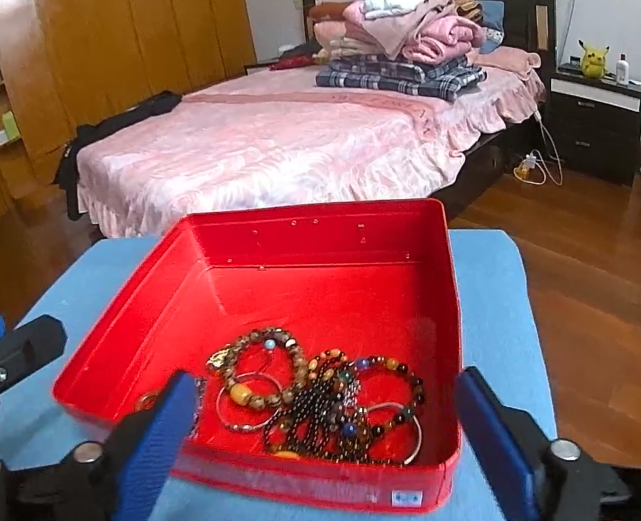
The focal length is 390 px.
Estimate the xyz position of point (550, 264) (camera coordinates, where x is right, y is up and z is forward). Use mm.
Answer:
(726, -11, 1064)

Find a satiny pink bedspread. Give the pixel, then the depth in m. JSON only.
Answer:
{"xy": [275, 148], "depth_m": 0.856}

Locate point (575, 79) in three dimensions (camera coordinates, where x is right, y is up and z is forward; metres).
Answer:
(1.149, 0.828, 1.325)

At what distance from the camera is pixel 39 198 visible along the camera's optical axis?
8.150 feet

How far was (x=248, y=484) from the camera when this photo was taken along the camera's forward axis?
179 millimetres

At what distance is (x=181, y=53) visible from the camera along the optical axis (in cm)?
288.2

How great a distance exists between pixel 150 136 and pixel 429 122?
94.9cm

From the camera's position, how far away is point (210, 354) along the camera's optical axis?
0.981 feet

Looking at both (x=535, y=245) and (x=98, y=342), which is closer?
(x=98, y=342)

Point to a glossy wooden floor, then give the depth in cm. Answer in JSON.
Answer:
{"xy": [608, 293], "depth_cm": 91.3}

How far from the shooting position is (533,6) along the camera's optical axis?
4.904ft

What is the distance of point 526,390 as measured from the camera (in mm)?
223

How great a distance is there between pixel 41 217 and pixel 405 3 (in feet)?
8.932

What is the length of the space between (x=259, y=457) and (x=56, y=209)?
298.9 centimetres

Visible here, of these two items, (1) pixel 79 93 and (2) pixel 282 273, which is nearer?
(2) pixel 282 273

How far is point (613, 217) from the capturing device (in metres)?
1.210

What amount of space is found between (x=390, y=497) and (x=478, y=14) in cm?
189.6

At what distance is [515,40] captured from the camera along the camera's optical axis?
167.0 cm
